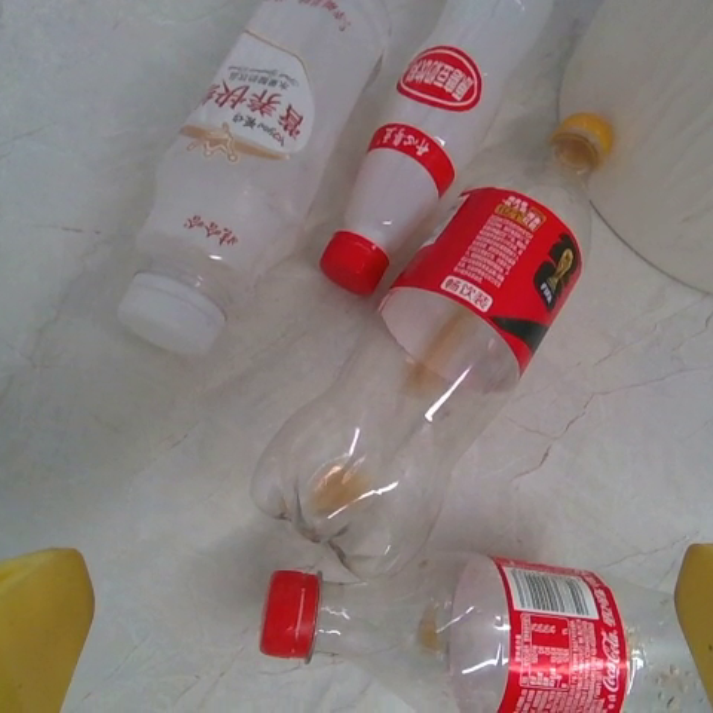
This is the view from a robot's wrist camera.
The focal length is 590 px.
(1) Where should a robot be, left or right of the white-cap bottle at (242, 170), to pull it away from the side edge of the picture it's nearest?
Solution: right
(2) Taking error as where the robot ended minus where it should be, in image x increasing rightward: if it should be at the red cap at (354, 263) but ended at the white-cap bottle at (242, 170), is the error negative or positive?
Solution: negative
